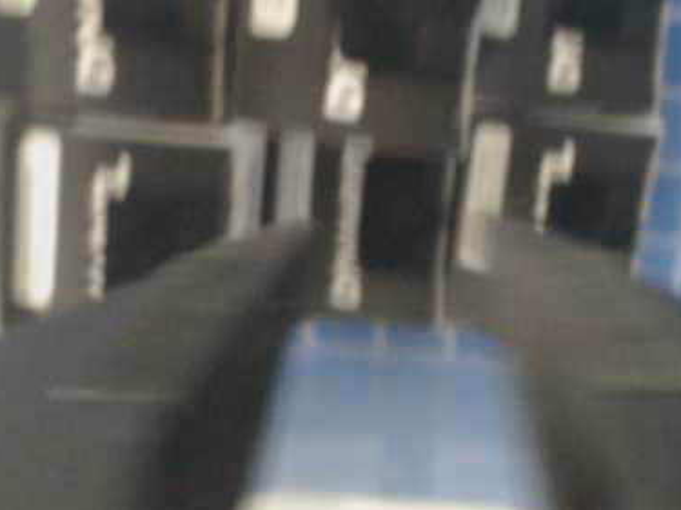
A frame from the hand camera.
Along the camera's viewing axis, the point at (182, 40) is 0.239 meters out.
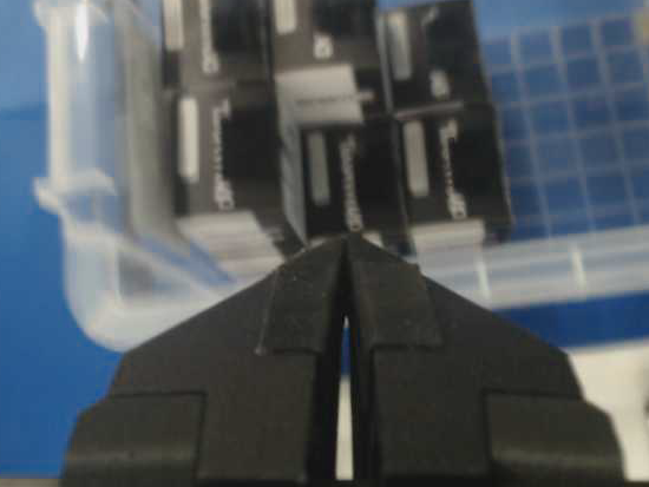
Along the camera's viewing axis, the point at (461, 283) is 0.253 meters out.
